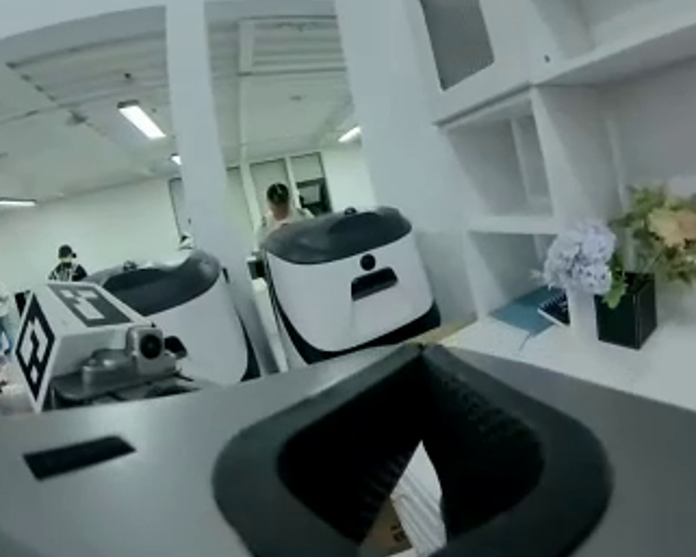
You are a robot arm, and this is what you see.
Is the spot at column 590, row 9 at a shallower depth than the spot at column 241, row 31? (Y/N)
Answer:
Y
What's the depth of the spot at column 176, row 113 in this frame (cm)? Tell me briefly.
Answer:
Looks like 144.4cm.
Check whether the distance from the camera to the spot at column 486, row 115 is below 100cm. (Y/N)
Answer:
Y
Are the camera and the spot at column 519, row 92 separated by more than 20cm? (Y/N)
Answer:
Y
Give me the depth of the spot at column 317, row 354. (in cm) Tell me briefly.
Answer:
109.6cm from the camera.
If I'm looking through this camera, how far away is the spot at column 608, row 206 (cm)? Tell me briefly.
Answer:
It's roughly 49.4cm from the lens.
